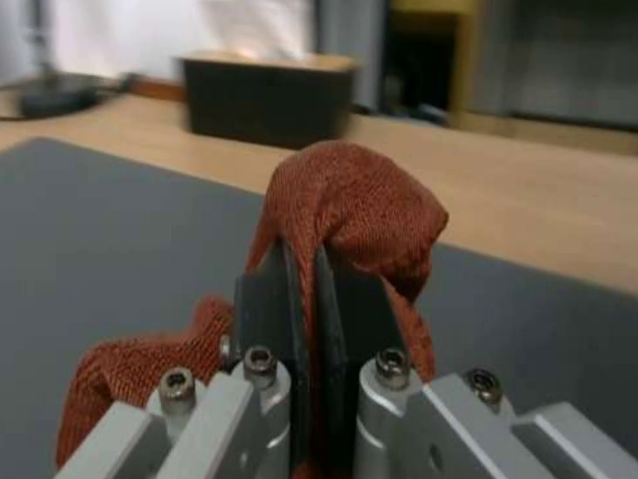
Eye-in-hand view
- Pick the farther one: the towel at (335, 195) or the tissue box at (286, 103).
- the tissue box
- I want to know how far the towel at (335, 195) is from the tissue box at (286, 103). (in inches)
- approx. 16.6 inches
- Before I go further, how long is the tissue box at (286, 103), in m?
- approx. 0.228 meters
